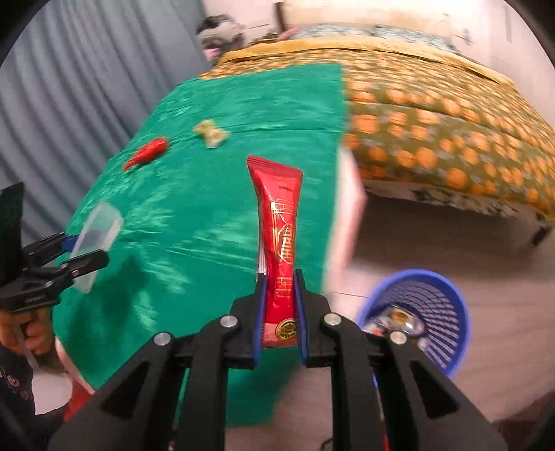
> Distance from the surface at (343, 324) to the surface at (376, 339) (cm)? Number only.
1.6
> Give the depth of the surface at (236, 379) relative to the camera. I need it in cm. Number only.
14.5
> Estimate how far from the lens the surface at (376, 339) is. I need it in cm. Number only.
6.8
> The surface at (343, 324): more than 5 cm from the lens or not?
Yes
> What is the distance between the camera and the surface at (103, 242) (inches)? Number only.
5.8
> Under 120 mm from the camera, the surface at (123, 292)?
No
